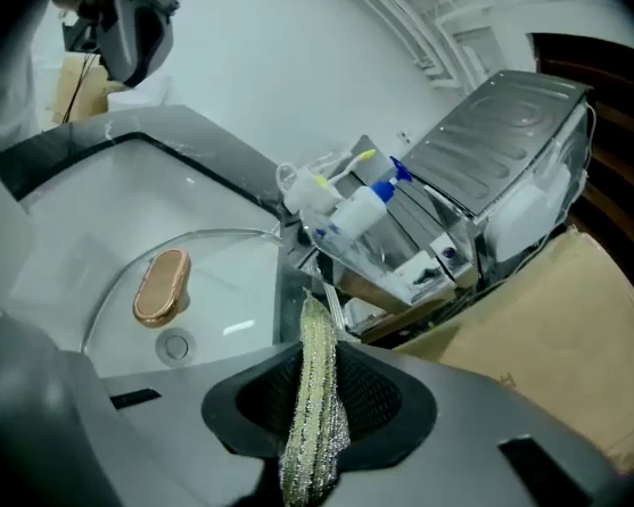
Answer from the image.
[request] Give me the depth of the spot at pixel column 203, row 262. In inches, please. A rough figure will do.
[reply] 11 in
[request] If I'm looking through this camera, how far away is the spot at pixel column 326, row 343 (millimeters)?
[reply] 99 mm
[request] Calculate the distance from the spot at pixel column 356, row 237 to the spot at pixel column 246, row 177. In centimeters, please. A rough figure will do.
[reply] 25 cm
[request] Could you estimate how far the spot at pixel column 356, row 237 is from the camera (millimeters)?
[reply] 235 mm
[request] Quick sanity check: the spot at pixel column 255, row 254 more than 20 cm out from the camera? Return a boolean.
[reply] true
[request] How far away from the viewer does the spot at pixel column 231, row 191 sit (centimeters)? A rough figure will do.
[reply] 28 cm
